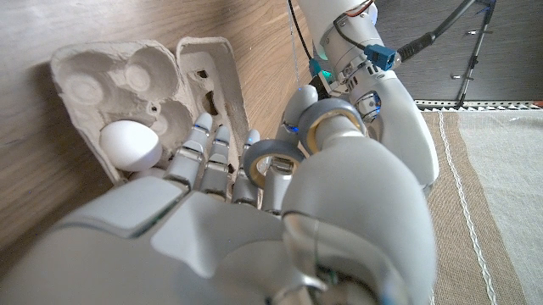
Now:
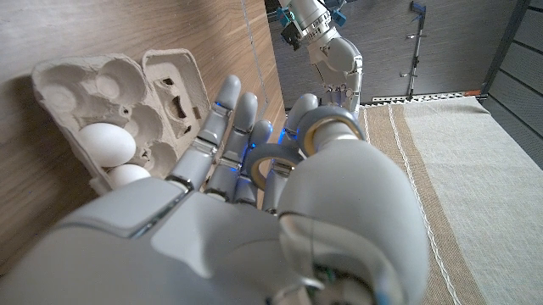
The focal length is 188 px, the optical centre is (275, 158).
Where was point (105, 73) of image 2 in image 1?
[136, 62]
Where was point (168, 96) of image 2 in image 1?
[201, 90]
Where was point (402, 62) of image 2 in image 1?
[456, 62]
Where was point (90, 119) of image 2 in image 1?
[115, 115]
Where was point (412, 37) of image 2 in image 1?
[473, 33]
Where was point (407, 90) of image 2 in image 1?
[458, 94]
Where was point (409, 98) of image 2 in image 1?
[460, 104]
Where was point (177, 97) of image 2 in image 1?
[211, 92]
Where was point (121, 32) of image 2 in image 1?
[157, 16]
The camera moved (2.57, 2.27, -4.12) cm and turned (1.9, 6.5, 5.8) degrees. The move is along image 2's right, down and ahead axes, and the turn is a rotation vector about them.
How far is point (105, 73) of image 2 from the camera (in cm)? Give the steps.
Same point in image 1: (136, 62)
Lens distortion: small, but non-square pixels can throw off triangulation
Depth by eye ≈ 21.9 cm
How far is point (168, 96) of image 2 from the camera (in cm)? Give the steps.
Same point in image 1: (201, 90)
Lens distortion: small
Without the rotation = (201, 90) rotated by (-1.9, -6.5, -5.8) degrees = (169, 103)
Shift in y = 103 - 96 = 7 px, too small to triangulate
Depth by eye ≈ 28.9 cm
